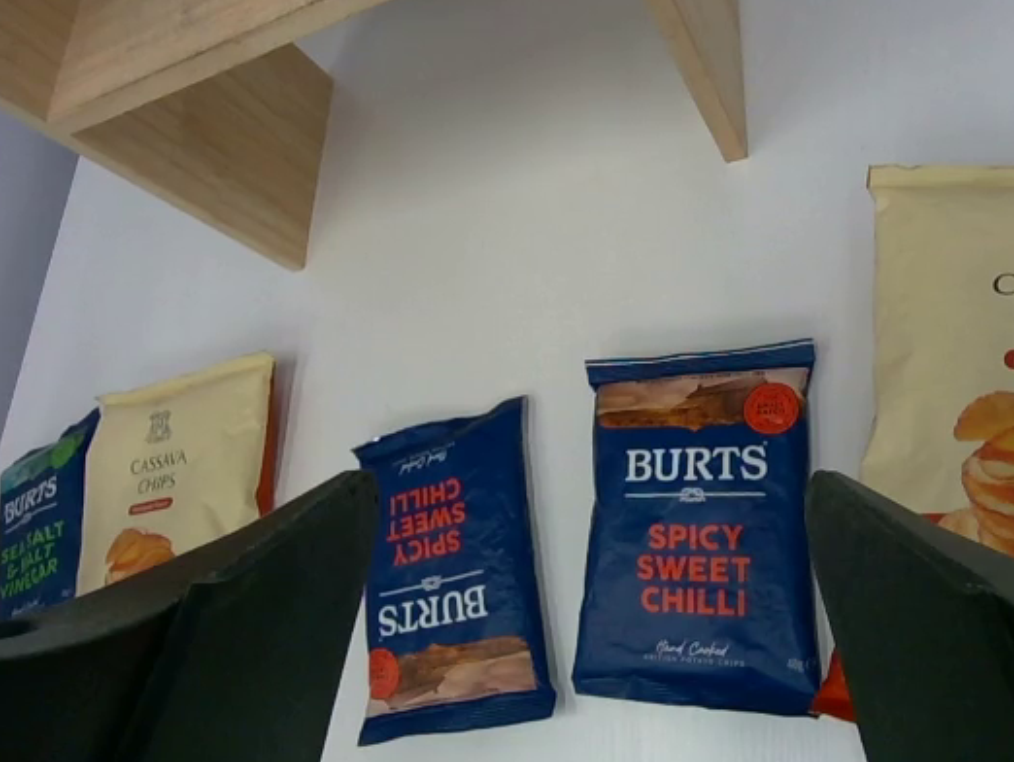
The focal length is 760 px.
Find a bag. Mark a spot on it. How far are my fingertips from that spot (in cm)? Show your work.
Where the fingertips would meet: pixel (587, 486), depth ≈ 14.9 cm
Bag: pixel (698, 582), depth ≈ 40.3 cm
Forward = object depth − fingertip depth = 40.3 − 14.9 = 25.4 cm
Right of the fingertips ≈ 5.6 cm
Down from the fingertips ≈ 8.4 cm
Distance = √(forward² + right² + down²) = √(25.4² + 5.6² + 8.4²) = 27.3 cm
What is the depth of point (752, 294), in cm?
46.2
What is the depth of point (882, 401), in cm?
37.0
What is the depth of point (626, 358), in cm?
46.2
